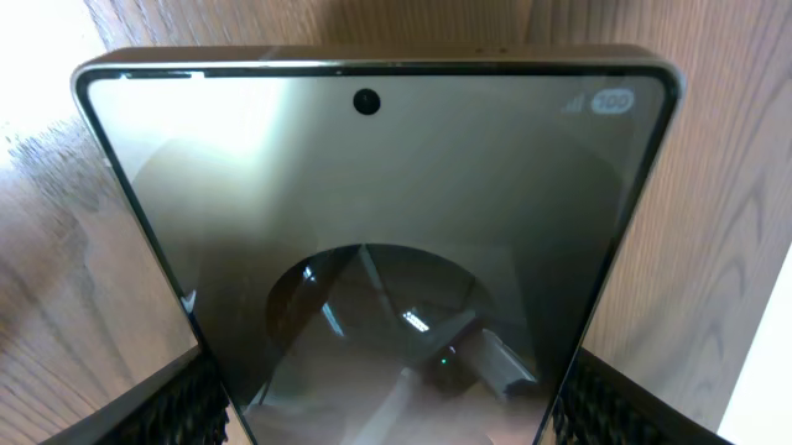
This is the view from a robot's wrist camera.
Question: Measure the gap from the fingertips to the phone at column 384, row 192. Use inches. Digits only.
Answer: 1.9

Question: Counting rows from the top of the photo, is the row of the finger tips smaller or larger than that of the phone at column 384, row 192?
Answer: larger

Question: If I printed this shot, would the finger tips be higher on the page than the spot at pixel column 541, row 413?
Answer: yes

